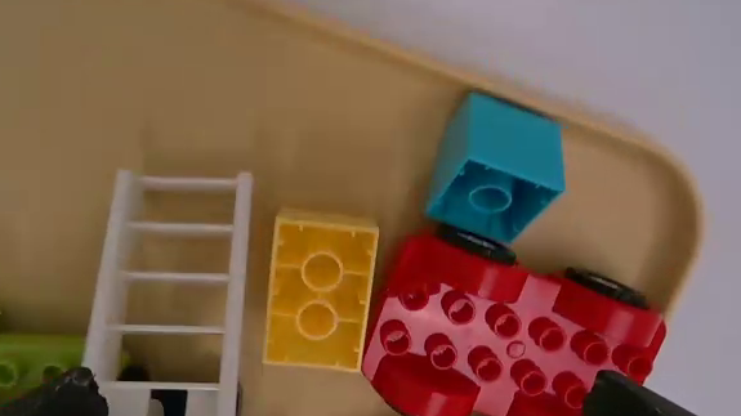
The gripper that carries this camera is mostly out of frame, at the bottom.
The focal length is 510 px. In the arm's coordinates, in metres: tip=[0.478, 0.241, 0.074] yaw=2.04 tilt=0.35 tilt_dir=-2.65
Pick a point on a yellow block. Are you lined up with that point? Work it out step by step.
Yellow block: pixel (318, 293)
Going straight down, the gripper lands at: (343, 299)
Gap right in the picture ≈ -0.008 m
Gap up in the picture ≈ 0.002 m
Picture right, in the arm's axes = (cos(yaw), sin(yaw)) = (cos(2.04), sin(2.04)) = (-0.452, 0.892)
Picture up, in the arm's axes = (-sin(yaw), cos(yaw)) = (-0.892, -0.452)
Move = gap right · picture right + gap up · picture up = -0.008 · (-0.452, 0.892) + 0.002 · (-0.892, -0.452) = (0.002, -0.008) m
Goal = tip + move = (0.478, 0.241) + (0.002, -0.008) = (0.480, 0.233) m
Length of the move = √(0.002² + (-0.008)²) = 0.008 m
Lined up (within 0.02 m)? 0.008 < 0.02, so yes
